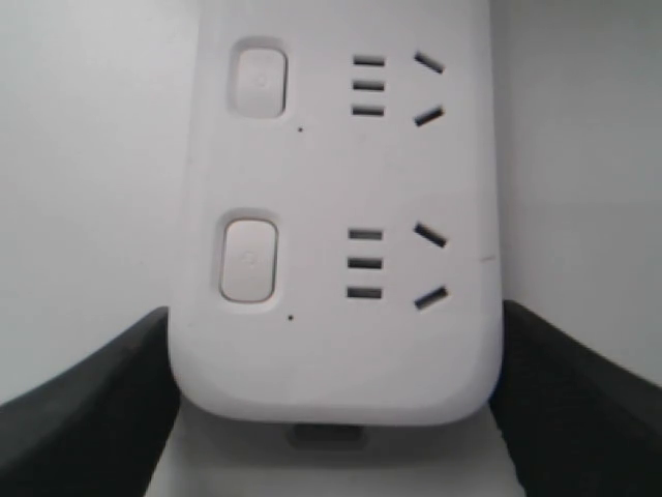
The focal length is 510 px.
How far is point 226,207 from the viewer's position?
0.106 meters

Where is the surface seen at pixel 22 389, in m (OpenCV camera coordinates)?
(-0.074, 0.039, 0.123)

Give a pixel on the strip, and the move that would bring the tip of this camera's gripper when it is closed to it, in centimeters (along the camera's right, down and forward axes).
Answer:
(341, 206), offset (0.1, -3.6, -1.3)

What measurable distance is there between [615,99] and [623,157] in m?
0.019

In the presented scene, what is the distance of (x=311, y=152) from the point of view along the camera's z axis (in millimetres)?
110

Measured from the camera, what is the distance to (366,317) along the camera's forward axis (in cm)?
10.1

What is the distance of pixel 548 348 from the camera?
9.3 cm

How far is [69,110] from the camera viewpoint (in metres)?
0.141

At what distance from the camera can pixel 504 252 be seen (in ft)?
0.466

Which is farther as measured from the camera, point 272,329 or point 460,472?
point 460,472

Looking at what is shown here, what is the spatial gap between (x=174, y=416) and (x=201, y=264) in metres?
0.043

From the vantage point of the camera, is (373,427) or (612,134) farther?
(612,134)

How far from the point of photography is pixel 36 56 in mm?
144

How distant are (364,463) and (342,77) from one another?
0.303ft

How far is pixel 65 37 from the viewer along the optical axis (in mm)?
146

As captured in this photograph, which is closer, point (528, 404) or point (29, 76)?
point (528, 404)

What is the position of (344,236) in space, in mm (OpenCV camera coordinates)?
(3, 2, 105)

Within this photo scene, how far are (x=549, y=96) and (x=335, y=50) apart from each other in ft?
0.245
